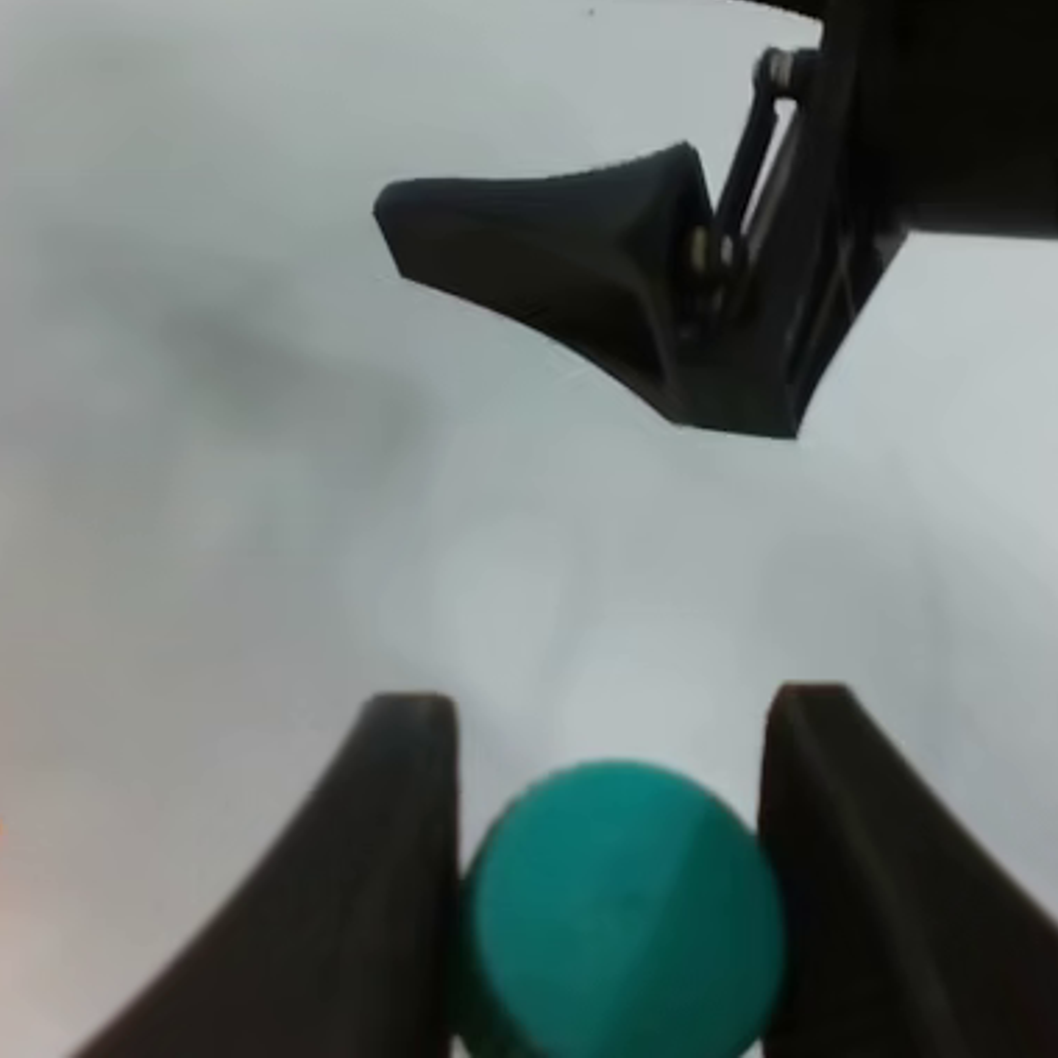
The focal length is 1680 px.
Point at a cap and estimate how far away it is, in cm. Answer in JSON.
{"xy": [622, 909], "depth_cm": 9.7}
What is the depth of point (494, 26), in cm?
50.2
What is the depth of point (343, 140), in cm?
46.3
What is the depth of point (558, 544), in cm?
42.3
